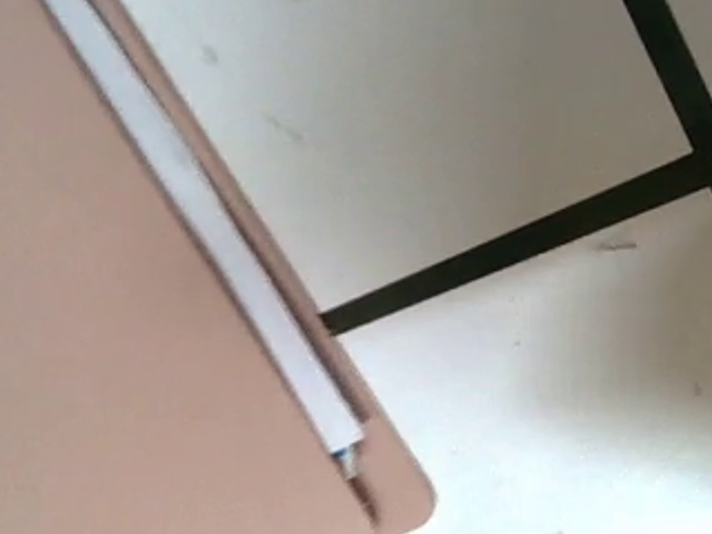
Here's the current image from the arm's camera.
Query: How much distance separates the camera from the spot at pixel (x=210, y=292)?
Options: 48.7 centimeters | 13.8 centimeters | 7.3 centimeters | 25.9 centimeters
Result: 13.8 centimeters
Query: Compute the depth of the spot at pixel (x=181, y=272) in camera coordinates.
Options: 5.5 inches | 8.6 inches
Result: 5.5 inches
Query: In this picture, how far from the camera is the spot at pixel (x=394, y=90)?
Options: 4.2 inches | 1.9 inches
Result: 4.2 inches
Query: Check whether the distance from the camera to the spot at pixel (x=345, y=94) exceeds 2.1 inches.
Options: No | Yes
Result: Yes
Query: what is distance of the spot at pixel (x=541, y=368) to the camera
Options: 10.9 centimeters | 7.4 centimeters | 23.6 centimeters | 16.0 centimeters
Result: 10.9 centimeters
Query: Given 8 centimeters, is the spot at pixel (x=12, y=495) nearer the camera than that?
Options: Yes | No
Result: No
